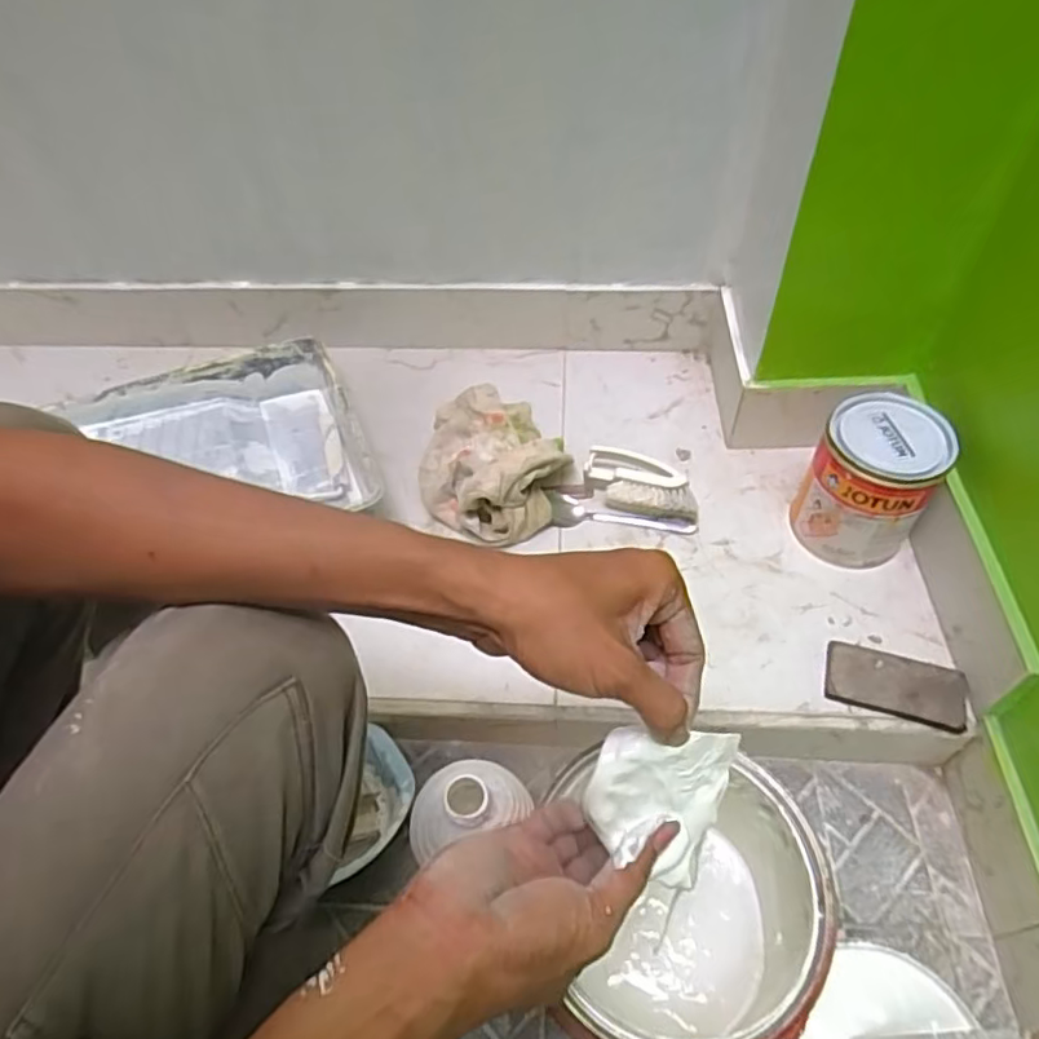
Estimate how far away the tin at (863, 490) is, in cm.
69.8
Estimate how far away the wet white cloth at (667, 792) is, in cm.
35.8
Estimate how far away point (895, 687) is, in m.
0.629
